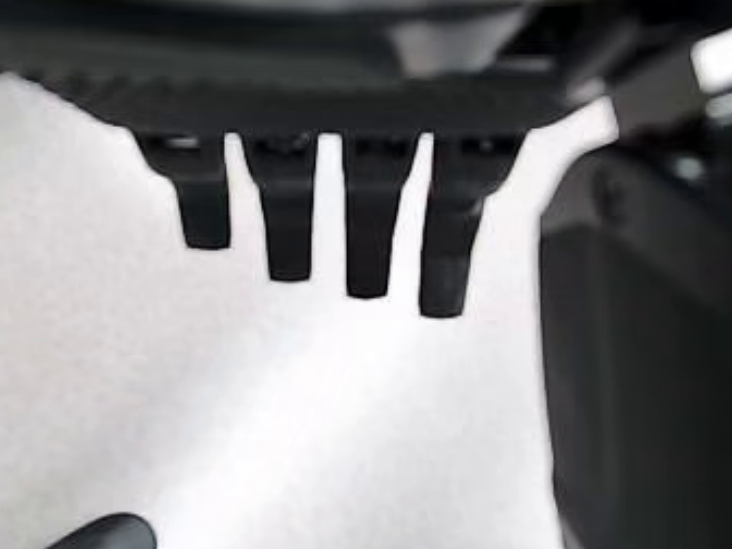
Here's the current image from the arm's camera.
The photo places the spot at pixel (656, 354) at a depth of 6.2 cm.
The photo places the spot at pixel (382, 406) at a depth of 60.9 cm.
The photo places the spot at pixel (216, 70) at a depth of 6.6 cm.
The photo places the spot at pixel (33, 123) at a depth of 58.3 cm.
The photo places the spot at pixel (454, 399) at a depth of 63.9 cm.
The photo places the spot at pixel (62, 327) at a depth of 53.1 cm.
The spot at pixel (430, 286) sits 16.5 cm from the camera.
The straight-line distance between the spot at pixel (62, 327) and the spot at pixel (454, 399) is 36.2 cm.
